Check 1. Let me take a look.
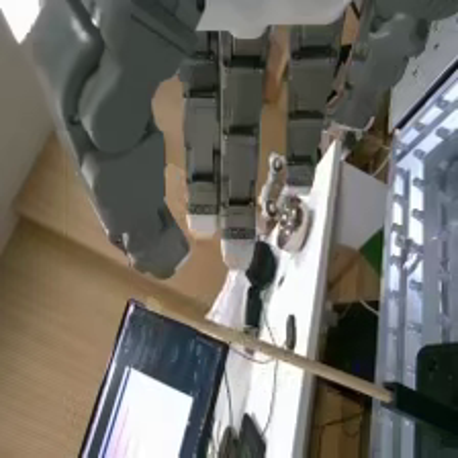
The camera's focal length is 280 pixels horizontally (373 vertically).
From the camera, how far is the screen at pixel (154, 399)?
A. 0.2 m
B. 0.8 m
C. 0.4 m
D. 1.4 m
B

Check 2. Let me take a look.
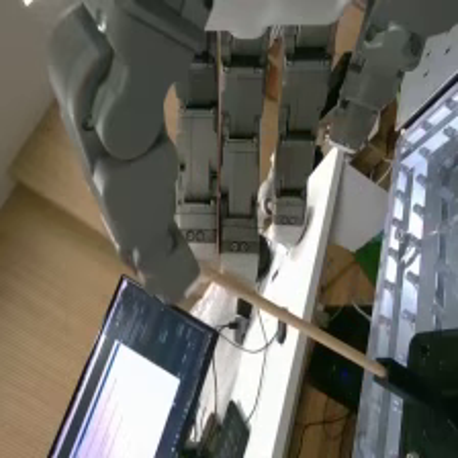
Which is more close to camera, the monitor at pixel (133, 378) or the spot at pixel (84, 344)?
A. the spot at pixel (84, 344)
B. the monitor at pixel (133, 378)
B

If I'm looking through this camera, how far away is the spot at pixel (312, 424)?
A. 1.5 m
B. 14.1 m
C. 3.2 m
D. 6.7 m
A

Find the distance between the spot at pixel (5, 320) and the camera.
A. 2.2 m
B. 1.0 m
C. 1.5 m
A

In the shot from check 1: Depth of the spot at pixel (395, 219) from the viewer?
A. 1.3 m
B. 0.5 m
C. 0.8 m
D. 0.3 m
D

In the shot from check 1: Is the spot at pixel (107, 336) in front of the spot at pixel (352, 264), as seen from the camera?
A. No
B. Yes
A

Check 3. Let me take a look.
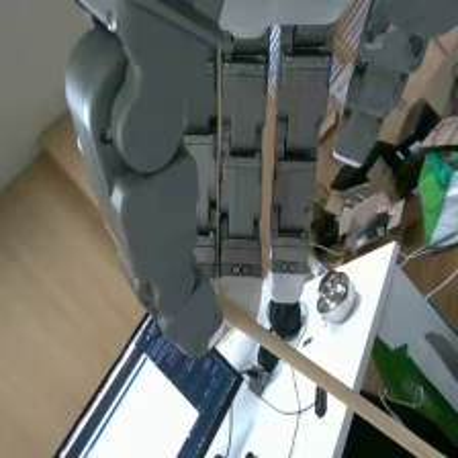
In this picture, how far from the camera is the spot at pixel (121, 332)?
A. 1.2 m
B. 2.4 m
B

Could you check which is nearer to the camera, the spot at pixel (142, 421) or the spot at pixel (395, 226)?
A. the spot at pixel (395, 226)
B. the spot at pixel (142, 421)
B

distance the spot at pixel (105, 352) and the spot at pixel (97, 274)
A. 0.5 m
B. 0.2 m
A

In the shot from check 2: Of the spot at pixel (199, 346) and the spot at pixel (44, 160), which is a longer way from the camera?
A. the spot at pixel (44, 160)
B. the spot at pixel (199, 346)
A

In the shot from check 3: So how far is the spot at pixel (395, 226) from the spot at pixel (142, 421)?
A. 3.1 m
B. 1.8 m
B

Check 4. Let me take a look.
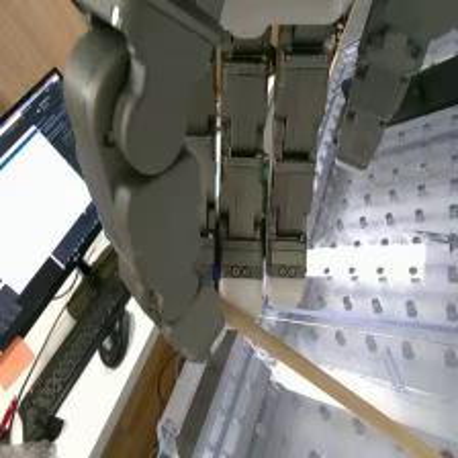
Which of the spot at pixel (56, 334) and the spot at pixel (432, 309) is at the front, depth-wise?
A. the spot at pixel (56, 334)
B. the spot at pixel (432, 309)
B

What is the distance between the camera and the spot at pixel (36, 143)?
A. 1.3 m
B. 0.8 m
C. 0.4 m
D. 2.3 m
B

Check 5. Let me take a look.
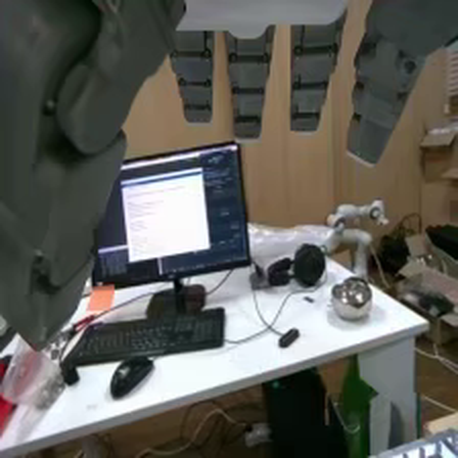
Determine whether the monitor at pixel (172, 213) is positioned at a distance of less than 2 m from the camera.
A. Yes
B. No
A

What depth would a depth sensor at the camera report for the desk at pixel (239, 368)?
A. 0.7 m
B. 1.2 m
A

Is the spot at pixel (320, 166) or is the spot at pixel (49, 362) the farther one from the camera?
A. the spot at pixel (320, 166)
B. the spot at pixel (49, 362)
A

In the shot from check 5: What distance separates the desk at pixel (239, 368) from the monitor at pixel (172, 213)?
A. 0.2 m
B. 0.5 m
B

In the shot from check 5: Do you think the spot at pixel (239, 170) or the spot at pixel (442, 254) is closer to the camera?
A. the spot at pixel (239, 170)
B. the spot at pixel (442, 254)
A

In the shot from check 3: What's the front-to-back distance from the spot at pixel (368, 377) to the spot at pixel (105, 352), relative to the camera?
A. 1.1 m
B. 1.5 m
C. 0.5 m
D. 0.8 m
D

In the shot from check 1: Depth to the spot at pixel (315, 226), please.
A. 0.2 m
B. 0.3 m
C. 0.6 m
C

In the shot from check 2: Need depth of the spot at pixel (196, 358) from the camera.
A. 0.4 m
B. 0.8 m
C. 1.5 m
B

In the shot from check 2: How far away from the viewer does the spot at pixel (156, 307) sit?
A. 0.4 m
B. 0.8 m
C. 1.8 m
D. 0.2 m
B

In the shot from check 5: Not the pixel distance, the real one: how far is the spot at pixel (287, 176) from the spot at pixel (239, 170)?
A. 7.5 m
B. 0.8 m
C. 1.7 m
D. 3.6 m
C

